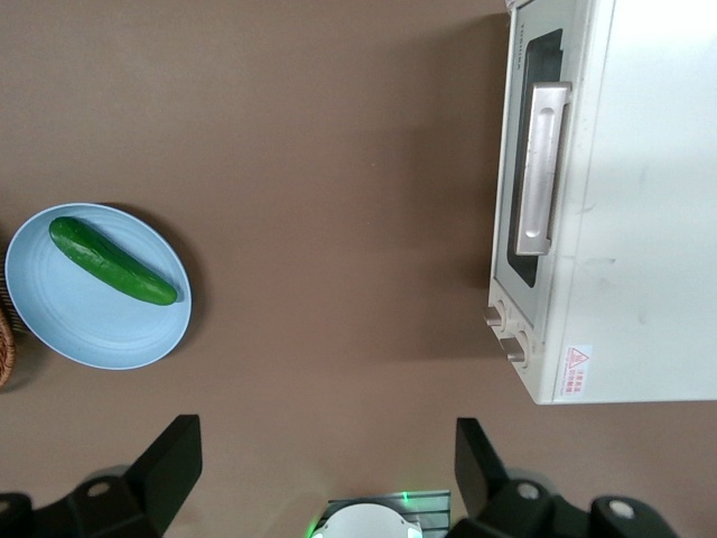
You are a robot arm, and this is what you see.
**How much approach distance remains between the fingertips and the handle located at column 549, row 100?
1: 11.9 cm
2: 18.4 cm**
2

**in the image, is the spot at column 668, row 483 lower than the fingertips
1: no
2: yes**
2

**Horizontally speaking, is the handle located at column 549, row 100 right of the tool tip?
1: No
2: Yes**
2

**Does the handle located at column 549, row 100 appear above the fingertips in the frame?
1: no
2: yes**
2

